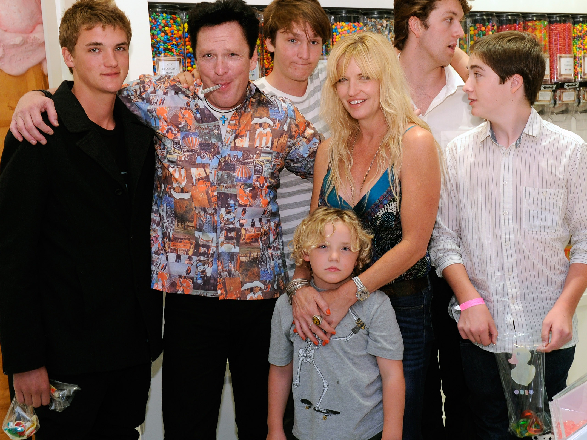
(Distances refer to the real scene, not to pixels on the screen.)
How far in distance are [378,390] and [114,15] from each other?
1.28 meters

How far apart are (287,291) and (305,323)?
0.42ft

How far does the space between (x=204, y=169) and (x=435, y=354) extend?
1019mm

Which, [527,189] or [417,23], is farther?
[417,23]

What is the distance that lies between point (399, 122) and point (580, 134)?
1983 millimetres

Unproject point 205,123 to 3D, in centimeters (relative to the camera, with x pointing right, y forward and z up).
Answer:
(-26, 192, 29)

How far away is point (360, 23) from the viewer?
2.81 metres

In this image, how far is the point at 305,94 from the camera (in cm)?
239

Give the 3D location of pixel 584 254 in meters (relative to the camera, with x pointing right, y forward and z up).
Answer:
(0.81, 1.77, -0.10)

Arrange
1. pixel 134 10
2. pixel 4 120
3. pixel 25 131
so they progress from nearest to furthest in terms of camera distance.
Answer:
pixel 25 131 → pixel 134 10 → pixel 4 120

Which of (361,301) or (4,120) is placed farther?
(4,120)

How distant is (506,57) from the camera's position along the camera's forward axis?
5.80ft

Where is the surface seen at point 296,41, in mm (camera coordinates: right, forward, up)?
(10, 2234, 622)

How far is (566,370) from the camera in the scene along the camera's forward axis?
1.82 m

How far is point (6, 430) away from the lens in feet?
5.90

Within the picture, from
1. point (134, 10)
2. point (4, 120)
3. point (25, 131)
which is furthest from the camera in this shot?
point (4, 120)

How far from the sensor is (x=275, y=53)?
7.62 ft

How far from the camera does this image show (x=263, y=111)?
6.44 ft

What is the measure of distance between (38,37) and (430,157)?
189 centimetres

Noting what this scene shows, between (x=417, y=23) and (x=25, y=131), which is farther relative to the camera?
(x=417, y=23)

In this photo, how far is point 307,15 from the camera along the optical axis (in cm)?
222

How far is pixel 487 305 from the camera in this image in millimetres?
1854

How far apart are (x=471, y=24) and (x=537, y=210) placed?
1.58 metres
